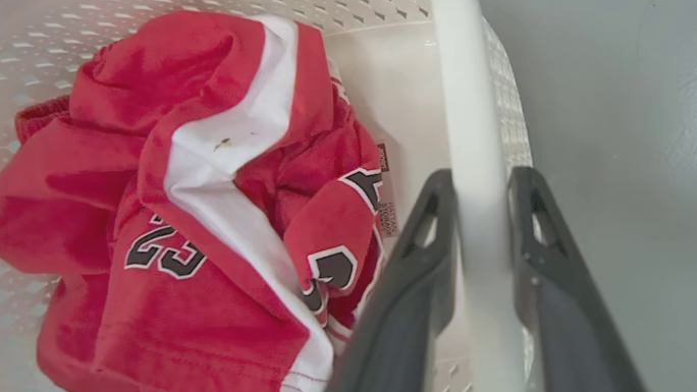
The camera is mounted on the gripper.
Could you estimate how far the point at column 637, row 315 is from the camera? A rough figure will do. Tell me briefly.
Close to 213 mm.
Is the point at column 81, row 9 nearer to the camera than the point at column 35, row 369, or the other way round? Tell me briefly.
It looks like the point at column 81, row 9 is nearer.
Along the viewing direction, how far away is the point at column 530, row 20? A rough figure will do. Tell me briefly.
I'd say 218 mm.
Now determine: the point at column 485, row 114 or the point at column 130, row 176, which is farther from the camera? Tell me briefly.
Looks like the point at column 130, row 176.
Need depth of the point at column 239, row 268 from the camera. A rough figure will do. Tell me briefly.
I'd say 203 mm.
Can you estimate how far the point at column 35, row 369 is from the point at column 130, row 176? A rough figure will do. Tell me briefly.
About 106 mm.
